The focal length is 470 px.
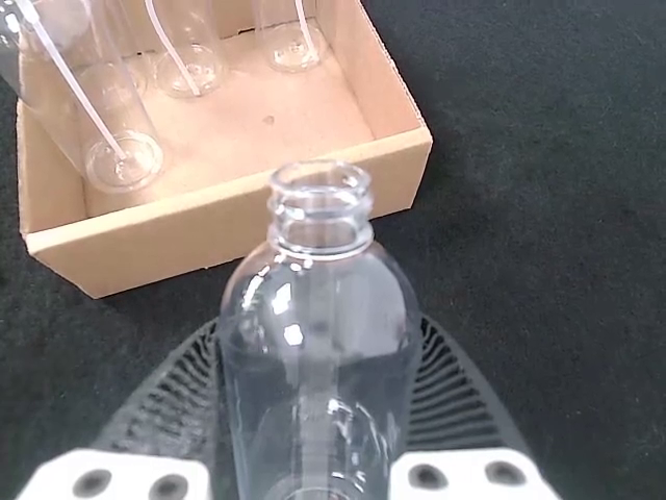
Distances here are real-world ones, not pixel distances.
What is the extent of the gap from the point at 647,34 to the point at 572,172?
0.107 m

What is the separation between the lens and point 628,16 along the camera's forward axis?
267 mm

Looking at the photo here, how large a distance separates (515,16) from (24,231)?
10.50 inches

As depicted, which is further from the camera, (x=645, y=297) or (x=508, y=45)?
(x=508, y=45)

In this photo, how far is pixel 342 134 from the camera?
239mm

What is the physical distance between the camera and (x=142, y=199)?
0.741ft

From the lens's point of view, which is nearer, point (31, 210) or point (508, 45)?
point (31, 210)

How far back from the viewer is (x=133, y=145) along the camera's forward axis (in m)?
0.227

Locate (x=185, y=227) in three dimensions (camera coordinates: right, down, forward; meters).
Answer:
(-0.055, -0.007, 0.183)

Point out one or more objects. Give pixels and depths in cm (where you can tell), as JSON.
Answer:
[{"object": "clear bottle", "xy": [318, 333]}, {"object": "cardboard box", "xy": [228, 234], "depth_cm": 19.8}]

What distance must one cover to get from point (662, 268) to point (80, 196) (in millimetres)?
264

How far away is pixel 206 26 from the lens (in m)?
0.241

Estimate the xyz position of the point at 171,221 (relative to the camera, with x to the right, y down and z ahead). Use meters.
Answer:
(-0.058, -0.009, 0.176)

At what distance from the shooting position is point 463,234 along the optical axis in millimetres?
217

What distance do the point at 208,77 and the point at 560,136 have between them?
0.180 metres

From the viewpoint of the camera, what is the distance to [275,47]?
0.248m

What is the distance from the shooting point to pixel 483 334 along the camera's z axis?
0.199 metres
